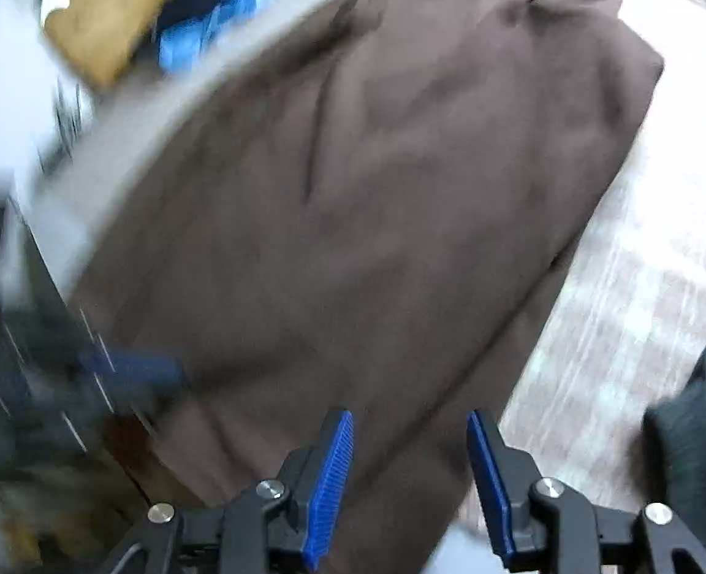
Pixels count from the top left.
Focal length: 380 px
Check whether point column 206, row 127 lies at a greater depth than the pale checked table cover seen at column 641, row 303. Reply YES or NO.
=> YES
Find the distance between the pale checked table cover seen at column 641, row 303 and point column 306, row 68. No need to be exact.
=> It's about 30 cm.
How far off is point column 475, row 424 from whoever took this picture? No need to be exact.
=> 10 cm.
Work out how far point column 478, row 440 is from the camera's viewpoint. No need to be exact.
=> Roughly 9 cm.
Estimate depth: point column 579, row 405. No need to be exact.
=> It's about 15 cm away.
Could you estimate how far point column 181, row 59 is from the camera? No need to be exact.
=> It's 44 cm away.
